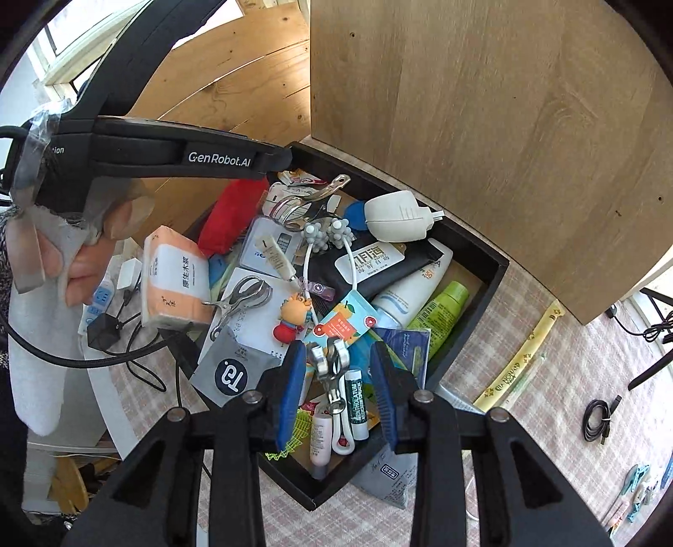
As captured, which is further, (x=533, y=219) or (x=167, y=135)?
(x=533, y=219)

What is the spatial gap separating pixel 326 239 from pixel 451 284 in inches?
5.65

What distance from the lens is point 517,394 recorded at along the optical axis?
21.7cm

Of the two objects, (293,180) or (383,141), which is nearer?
(383,141)

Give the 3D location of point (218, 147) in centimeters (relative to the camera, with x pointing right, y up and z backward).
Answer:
(-4.7, 5.3, -8.6)

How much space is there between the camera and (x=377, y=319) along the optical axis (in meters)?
0.235

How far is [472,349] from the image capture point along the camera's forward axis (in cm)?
25.2

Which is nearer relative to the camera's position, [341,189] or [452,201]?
[452,201]

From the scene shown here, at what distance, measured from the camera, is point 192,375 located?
0.222 metres

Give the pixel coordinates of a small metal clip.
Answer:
[330,370]

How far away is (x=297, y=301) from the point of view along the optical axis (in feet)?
0.790

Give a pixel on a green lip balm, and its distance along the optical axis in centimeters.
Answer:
[356, 404], 21.7 centimeters

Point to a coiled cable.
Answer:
[597,421]

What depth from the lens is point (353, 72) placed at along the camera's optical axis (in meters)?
0.276

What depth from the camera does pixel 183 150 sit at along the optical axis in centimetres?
7.4

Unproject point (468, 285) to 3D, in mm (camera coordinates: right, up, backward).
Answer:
(155, -6, -279)

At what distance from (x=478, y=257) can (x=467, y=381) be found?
0.449ft

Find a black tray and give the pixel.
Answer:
(496, 269)

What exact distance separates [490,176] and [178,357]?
0.408m

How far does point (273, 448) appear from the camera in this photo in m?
0.063

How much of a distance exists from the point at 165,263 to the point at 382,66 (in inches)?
13.82

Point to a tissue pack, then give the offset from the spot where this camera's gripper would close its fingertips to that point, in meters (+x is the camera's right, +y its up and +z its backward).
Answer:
(175, 278), offset (-0.176, 0.039, -0.112)
